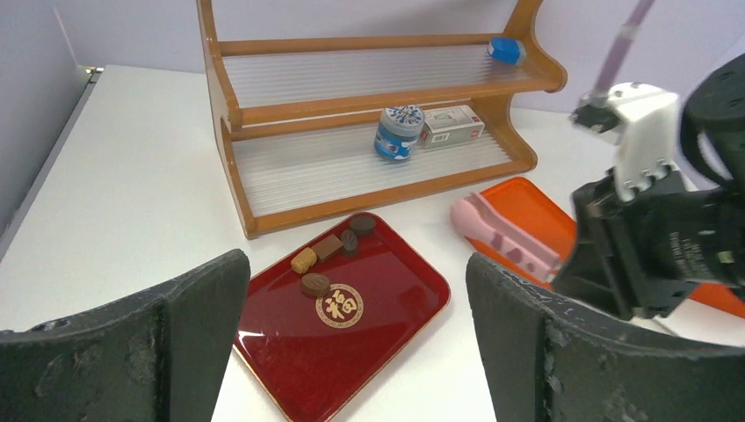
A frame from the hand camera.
- does the gripper need to shift right to line up with the red tray at (314, 360)
Yes or no?
- no
- Where along the depth axis is the red tray at (314, 360), counting from the camera?
- 40.0 cm
- How far do I need to slide sideways to line up with the brown chocolate at (314, 281)?
- left by 6.2 cm
- How far does the TCP still need to travel forward to reach the level of the brown chocolate at (314, 281)?
- 13.7 cm
